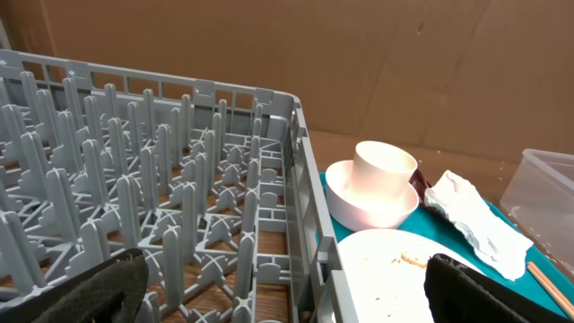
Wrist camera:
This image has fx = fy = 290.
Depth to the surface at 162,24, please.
525 mm
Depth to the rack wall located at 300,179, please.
306 mm
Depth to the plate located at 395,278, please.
299 mm
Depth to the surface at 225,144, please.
474 mm
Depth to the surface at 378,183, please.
337 mm
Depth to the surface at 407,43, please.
532 mm
